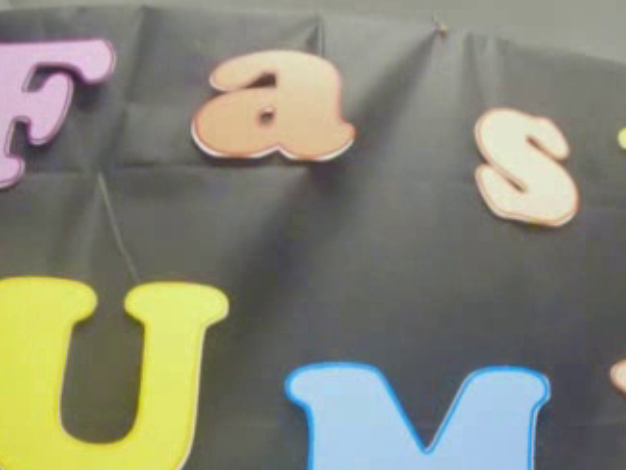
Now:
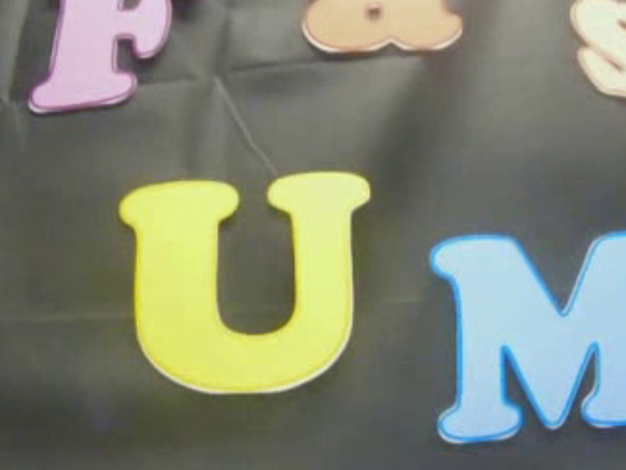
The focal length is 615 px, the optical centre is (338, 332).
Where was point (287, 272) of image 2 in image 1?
[134, 384]
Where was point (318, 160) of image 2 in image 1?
[182, 270]
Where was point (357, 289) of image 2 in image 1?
[203, 409]
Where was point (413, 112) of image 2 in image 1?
[289, 226]
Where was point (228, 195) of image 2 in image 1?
[86, 297]
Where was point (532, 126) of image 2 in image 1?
[416, 248]
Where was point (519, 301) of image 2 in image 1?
[378, 435]
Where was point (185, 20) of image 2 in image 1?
[84, 108]
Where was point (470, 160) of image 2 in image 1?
[344, 281]
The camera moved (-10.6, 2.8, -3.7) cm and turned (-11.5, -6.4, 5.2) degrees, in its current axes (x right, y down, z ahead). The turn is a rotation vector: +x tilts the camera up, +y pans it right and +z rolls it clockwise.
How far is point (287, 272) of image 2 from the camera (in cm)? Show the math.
Match in image 1: (134, 384)
Lens distortion: too large to triangulate
Depth by eye ~ 82.0 cm
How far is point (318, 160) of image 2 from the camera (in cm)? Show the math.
Match in image 1: (182, 270)
Lens distortion: too large to triangulate
Depth by eye ~ 83.7 cm
